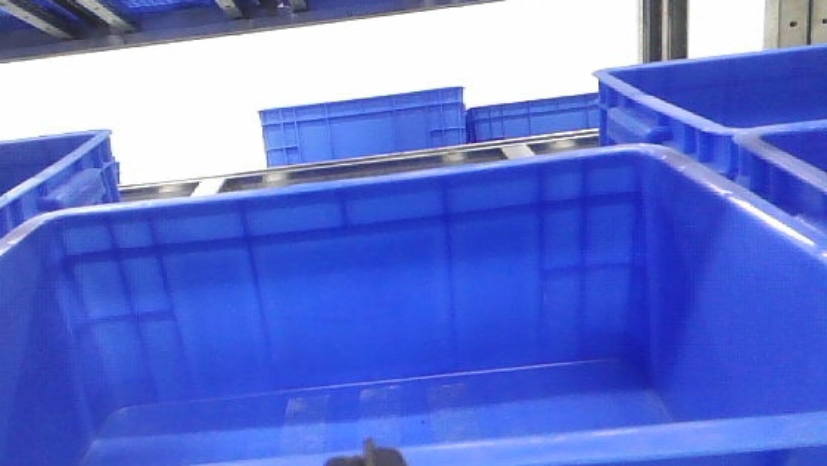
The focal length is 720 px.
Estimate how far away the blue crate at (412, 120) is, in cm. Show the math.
Actual span ~ 42.9 cm
Edges: (264, 139), (463, 115)
Span in pixels = sqrt((463 - 264)**2 + (139 - 115)**2) = 200 px
Distance = focal length * actual span / span in pixels = 720 * 42.9 / 200 = 154.4 cm
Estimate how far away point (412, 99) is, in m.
1.548
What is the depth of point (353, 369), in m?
0.548
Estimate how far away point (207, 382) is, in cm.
55.5
